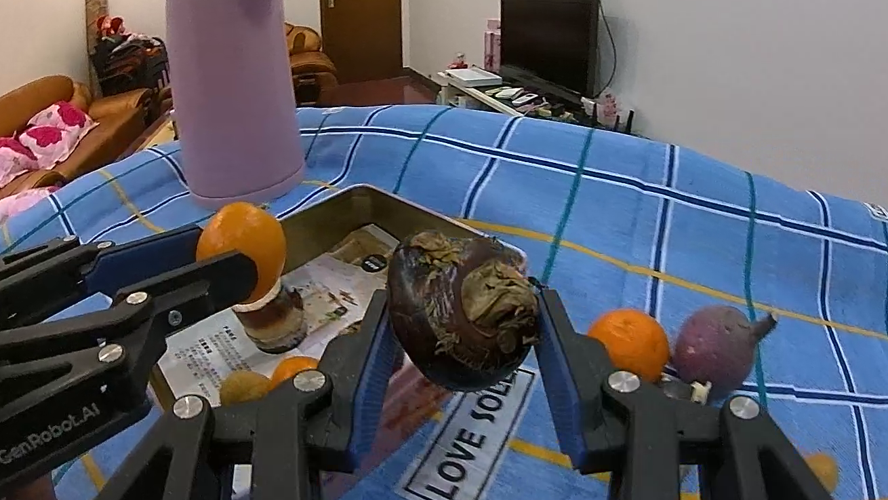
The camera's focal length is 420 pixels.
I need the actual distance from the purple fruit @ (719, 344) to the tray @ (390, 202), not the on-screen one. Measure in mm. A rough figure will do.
That's roughly 229 mm.

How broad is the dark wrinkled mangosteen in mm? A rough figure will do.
Approximately 38 mm.

